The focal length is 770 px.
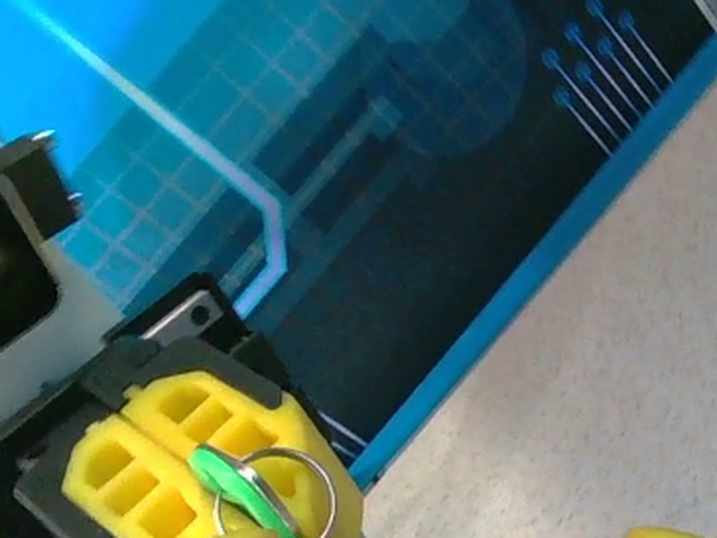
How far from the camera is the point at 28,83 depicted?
682mm

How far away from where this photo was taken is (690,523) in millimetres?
492

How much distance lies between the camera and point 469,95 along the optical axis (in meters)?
0.793

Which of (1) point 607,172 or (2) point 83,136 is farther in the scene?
(1) point 607,172

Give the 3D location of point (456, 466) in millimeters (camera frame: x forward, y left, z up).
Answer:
(714, -92, -184)

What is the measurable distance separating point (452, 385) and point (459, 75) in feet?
1.062

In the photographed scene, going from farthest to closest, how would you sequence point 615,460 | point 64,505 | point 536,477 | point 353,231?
point 353,231, point 536,477, point 615,460, point 64,505

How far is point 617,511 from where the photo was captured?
54.4 cm

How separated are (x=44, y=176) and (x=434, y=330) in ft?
2.268

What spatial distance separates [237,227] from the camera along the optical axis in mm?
762

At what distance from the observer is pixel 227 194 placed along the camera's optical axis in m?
0.751

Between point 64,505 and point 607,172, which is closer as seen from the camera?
point 64,505

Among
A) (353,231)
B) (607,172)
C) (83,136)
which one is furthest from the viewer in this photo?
(607,172)

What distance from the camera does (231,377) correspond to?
0.186 metres

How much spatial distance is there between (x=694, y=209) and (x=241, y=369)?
0.603m

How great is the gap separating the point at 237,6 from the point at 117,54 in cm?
11.3

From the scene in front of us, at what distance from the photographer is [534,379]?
705 millimetres

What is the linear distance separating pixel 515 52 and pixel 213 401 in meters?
0.694

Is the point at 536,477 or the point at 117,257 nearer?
the point at 536,477

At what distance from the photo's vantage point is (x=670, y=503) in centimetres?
51.3

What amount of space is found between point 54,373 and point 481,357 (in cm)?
62.5

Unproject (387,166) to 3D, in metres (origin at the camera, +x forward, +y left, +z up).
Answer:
(0.788, -0.030, 0.104)

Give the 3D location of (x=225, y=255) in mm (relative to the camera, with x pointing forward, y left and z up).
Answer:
(766, 127, 13)
